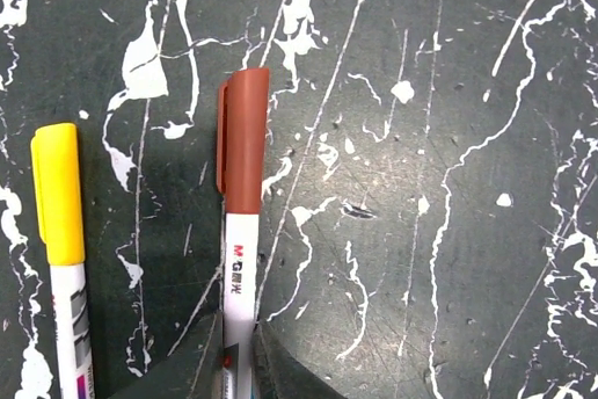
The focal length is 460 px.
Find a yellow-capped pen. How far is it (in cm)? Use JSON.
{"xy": [56, 140], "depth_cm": 13.0}
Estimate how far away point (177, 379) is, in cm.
9.0
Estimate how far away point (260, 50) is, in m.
0.137
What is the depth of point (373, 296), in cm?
15.2
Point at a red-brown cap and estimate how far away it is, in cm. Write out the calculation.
Position in the image: (243, 94)
Edges: (236, 213), (245, 69)
Apparent size = sqrt((245 - 236)**2 + (213 - 69)**2) = 144 px
Actual size ~ 3.6 cm
Depth = focal length * actual size / apparent size = 460 * 3.6 / 144 = 11.5 cm
